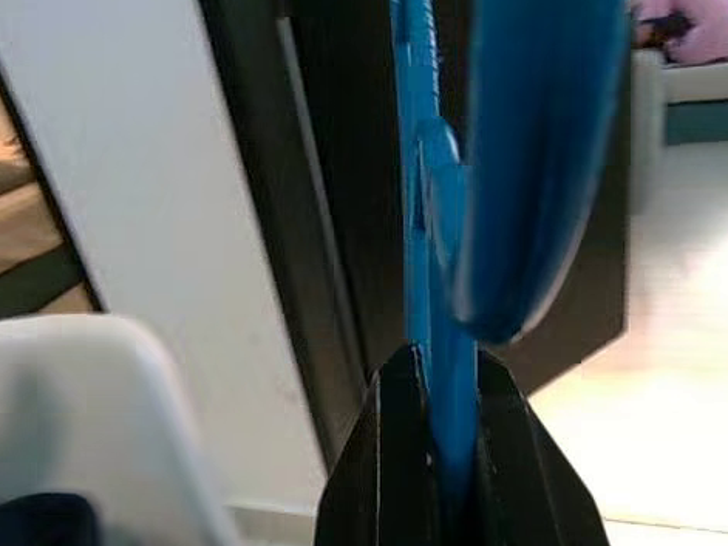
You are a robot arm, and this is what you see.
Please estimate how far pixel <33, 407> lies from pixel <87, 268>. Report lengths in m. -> Roughly 0.551m
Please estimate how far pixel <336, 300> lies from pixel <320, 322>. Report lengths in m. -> Roughly 0.066m
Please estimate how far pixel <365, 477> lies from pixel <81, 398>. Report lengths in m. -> Roughly 0.461m
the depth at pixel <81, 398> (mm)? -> Roughly 473mm
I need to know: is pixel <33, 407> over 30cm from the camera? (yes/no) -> Yes
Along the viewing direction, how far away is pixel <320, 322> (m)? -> Roughly 0.985m
